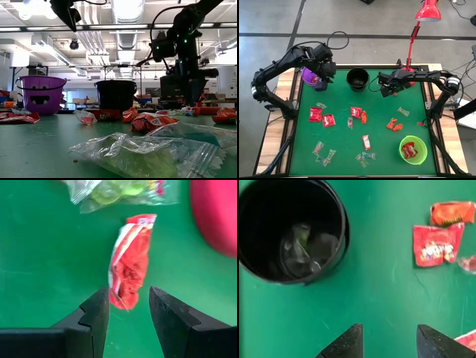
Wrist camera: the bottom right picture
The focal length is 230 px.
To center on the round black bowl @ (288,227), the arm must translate left.
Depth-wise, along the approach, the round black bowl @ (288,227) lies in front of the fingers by 298 mm.
